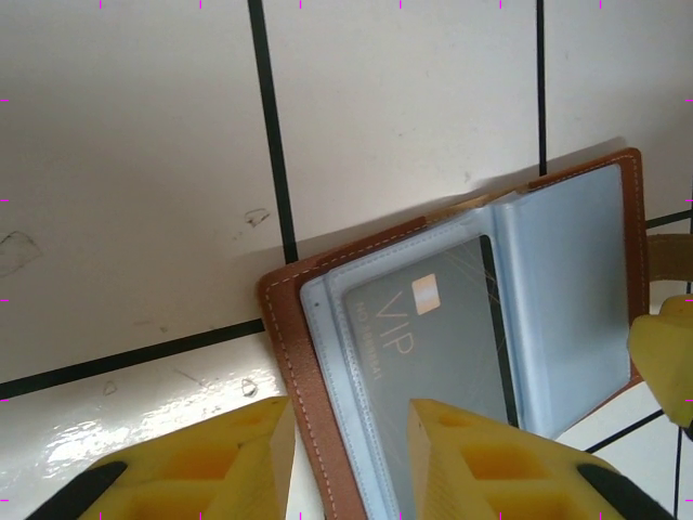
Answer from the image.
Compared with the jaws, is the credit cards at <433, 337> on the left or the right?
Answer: Right.
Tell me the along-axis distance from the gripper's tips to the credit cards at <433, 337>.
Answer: 41mm.
